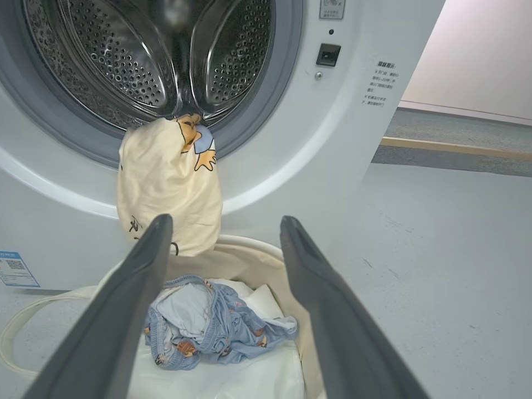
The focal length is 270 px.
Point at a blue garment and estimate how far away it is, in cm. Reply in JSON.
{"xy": [214, 327], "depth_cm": 34.7}
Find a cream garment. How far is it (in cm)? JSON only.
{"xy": [164, 183], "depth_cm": 32.9}
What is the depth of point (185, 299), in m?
0.375
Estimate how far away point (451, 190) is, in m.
1.044
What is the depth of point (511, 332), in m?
0.582
